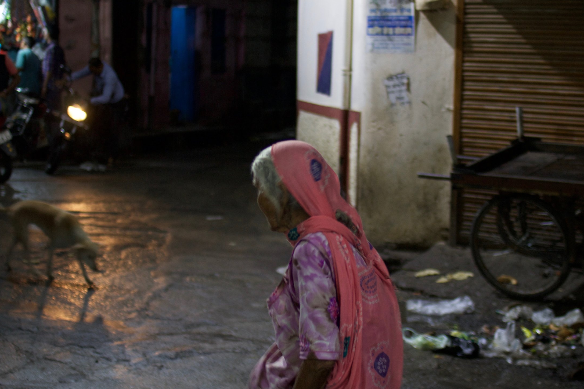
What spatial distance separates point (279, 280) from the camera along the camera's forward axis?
6.38 m

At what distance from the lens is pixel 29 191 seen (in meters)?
9.90

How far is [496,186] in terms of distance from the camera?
18.1 feet

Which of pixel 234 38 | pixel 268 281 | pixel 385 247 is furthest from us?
pixel 234 38

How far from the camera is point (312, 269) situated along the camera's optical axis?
2020mm

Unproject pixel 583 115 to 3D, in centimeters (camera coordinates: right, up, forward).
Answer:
(272, 74, 657)

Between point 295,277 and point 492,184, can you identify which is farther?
point 492,184

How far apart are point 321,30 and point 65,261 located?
4.79 m

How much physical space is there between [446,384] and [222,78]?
1476 centimetres

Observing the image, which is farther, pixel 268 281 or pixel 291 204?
pixel 268 281

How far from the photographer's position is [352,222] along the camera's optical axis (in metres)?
2.17

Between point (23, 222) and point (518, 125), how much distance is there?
14.5 ft

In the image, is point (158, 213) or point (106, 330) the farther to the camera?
point (158, 213)

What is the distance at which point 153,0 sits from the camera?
51.5ft

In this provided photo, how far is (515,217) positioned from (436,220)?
1.05 meters

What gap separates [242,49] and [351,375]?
672 inches

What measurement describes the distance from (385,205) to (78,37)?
9.14 metres

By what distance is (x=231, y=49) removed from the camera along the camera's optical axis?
60.1 feet

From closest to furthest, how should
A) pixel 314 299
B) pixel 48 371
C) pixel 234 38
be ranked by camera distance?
pixel 314 299, pixel 48 371, pixel 234 38

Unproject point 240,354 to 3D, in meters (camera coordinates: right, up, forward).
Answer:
(-0.34, -1.05, 4.61)

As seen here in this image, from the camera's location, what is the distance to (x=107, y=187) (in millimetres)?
10502

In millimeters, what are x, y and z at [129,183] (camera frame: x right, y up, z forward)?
(-2524, 170, 10939)

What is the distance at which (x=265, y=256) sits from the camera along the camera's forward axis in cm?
713
